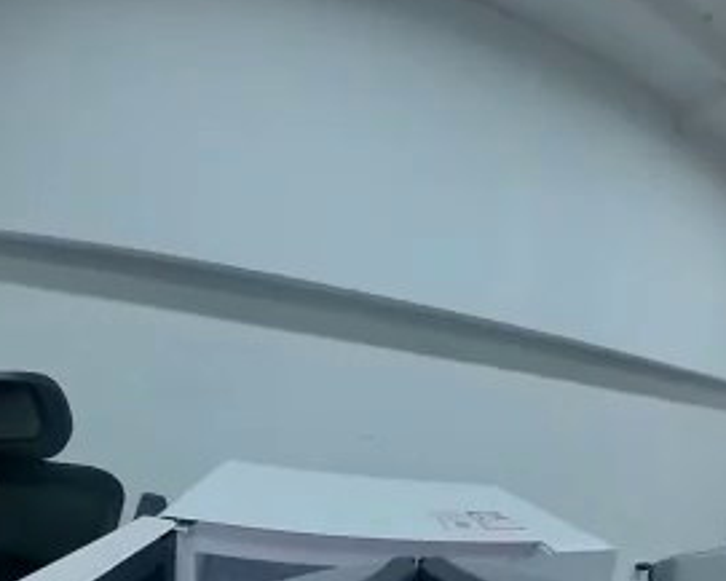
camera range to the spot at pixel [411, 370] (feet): 4.9
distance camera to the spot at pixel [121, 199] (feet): 4.3
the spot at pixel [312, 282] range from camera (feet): 4.4
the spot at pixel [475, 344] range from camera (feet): 5.2
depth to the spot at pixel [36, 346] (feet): 4.1
